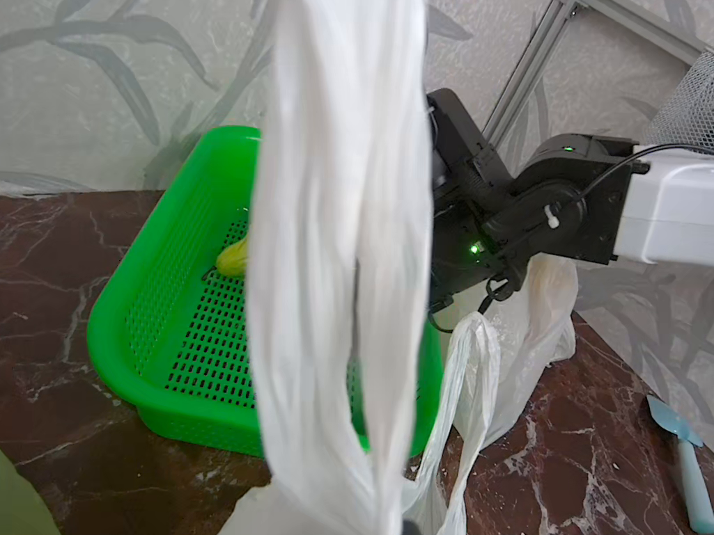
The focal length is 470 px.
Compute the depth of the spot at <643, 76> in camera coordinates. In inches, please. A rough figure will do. I'd say 28 inches.
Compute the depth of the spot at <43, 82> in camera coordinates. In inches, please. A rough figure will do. I'd say 19 inches.
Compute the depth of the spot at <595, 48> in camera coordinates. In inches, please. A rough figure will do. I'd say 30 inches.
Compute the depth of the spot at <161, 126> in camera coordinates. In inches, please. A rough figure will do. I'd say 23 inches.
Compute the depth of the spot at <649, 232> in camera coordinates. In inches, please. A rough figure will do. I'd say 10 inches.
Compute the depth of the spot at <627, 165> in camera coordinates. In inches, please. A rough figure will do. I'd say 10 inches.
